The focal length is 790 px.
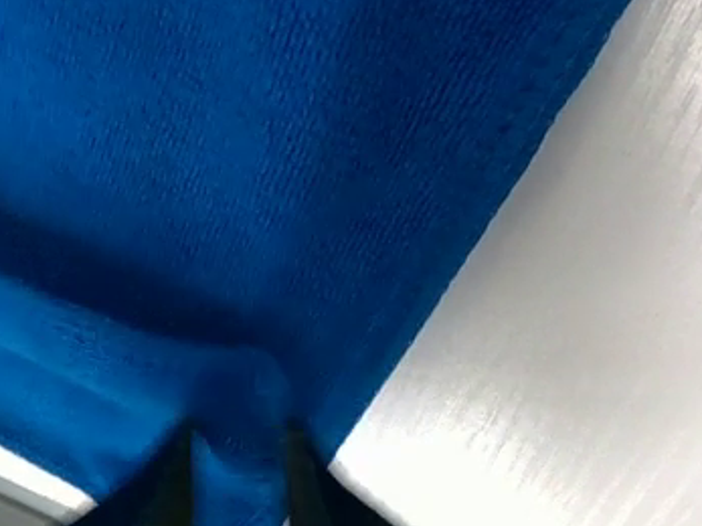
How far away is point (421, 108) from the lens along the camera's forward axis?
12.8 cm

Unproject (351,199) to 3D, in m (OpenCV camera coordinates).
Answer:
(0.000, -0.011, 0.139)

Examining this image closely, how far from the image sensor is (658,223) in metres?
0.13

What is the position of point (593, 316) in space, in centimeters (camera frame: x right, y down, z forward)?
(4.1, 0.9, 14.4)

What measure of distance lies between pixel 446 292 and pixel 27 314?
91mm

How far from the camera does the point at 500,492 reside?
0.17 metres

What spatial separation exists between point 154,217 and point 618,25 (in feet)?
0.27

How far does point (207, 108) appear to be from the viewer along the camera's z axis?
5.35 inches

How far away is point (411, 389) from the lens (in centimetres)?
16.1

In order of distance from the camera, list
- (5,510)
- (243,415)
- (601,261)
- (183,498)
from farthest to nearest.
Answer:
(5,510), (243,415), (601,261), (183,498)

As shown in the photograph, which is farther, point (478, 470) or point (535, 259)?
point (478, 470)

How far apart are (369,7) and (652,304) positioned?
2.66 inches

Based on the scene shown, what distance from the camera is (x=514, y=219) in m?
0.14

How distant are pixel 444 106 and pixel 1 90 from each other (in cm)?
8.0

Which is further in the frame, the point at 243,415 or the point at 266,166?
the point at 243,415

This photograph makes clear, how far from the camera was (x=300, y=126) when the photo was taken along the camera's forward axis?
0.13 metres

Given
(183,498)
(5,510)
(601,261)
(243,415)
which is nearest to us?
(183,498)

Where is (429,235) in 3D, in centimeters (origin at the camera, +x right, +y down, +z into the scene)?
(1.3, -0.5, 14.0)

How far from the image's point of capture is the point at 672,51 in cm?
12.0

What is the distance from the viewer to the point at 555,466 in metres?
0.16

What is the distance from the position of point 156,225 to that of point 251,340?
30 millimetres

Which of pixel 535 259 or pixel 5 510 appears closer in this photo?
pixel 535 259
